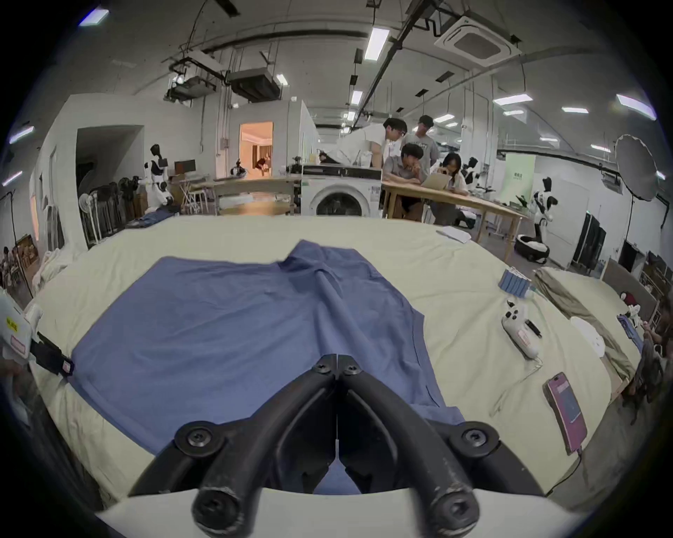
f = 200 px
Depth comparison of the surface at [469, 324] and the surface at [482, 140]: the farther is the surface at [482, 140].
Along the optical axis, the surface at [223, 149] is offset behind the surface at [315, 183] by 3.40 m.
Between the surface at [302, 280] and the surface at [254, 142], the object deeper in the scene is the surface at [254, 142].
The surface at [234, 108] has a depth from the camera of 4.31 m.
From the surface at [482, 140] to the surface at [315, 183] it is 6.38 m.
